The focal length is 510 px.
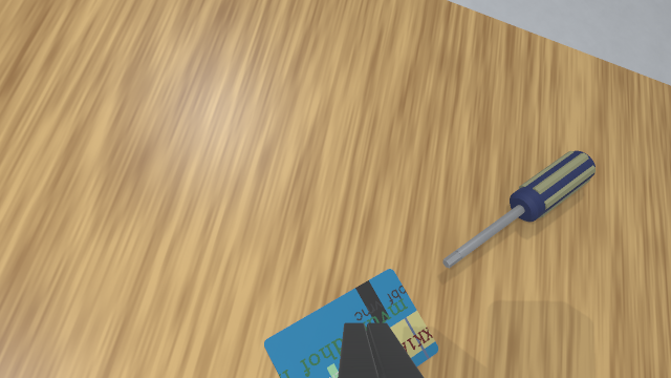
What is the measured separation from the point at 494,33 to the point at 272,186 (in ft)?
0.717

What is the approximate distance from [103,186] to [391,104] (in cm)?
18.5

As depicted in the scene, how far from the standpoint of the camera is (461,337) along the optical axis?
29.6cm

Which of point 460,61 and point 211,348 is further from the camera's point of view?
point 460,61

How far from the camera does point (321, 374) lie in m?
0.268

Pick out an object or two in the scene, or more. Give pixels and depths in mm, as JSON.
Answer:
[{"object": "screwdriver", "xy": [536, 197], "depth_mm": 318}, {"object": "card", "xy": [324, 328], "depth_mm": 277}]

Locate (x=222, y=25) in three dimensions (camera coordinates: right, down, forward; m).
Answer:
(-0.073, -0.105, 0.329)

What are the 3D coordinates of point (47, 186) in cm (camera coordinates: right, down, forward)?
(-15.0, -0.1, 26.6)

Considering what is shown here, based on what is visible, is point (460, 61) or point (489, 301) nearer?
point (489, 301)

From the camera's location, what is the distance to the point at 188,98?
1.001ft

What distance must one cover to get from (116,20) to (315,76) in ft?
0.412

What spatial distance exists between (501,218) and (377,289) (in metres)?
0.091

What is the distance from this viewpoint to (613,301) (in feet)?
1.091

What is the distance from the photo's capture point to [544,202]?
319mm

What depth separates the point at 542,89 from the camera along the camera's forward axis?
0.383 meters

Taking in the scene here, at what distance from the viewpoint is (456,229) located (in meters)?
0.321

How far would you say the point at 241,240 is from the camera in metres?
0.283

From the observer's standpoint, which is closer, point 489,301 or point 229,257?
point 229,257
